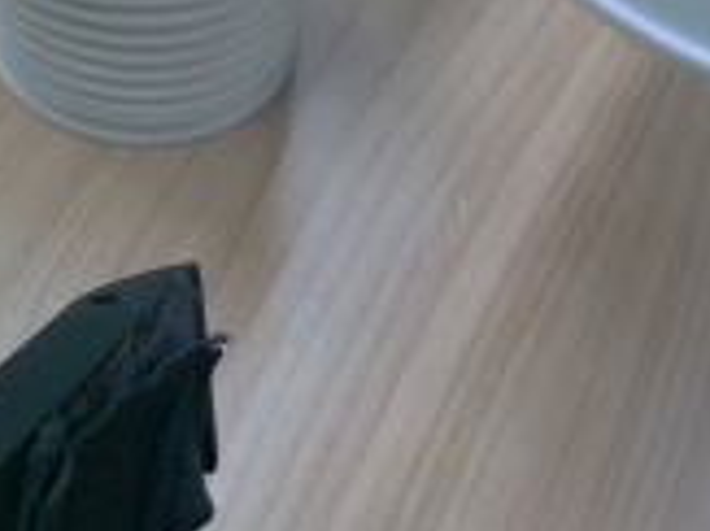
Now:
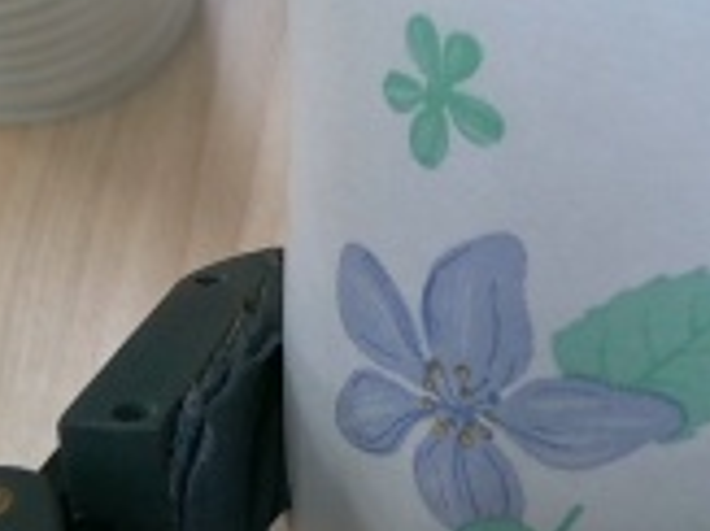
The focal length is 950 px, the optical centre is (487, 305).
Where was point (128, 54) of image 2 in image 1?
[219, 101]
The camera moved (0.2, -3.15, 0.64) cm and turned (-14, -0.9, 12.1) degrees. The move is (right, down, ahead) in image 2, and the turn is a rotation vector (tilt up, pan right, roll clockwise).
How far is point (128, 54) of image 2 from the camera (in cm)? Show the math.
Match in image 1: (219, 101)
Lens distortion: small
Corrected for the turn = (219, 101) rotated by (14, 0.9, -12.1) degrees = (149, -90)
Parallax in y = -90 - 54 = -144 px
Pixels from centre = -90 - 305 = -395 px
Depth = (focal length * move down - pixels from centre * move ahead) / parallax = (950 * (-3.15) - (-395) * 0.64) / (-144) = (-2992.5 - (-252.8)) / (-144) = -2739.7 / (-144) = 19.0 cm
